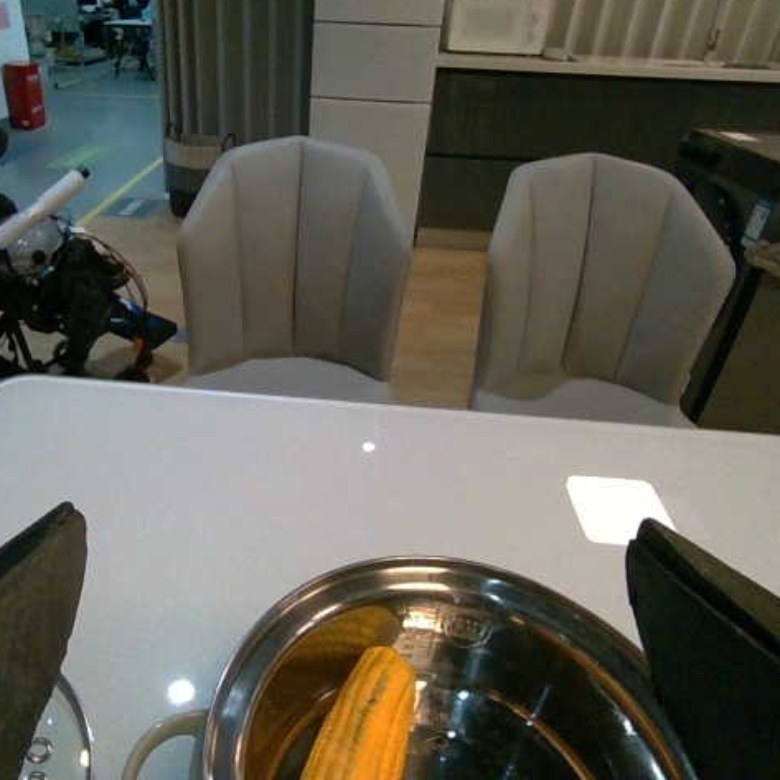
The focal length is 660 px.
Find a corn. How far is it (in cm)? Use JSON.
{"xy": [365, 736], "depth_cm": 33.3}
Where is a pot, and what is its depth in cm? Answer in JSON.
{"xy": [264, 650], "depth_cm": 34.0}
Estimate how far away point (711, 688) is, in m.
0.082
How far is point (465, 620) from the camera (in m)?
0.385
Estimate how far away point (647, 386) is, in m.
1.353
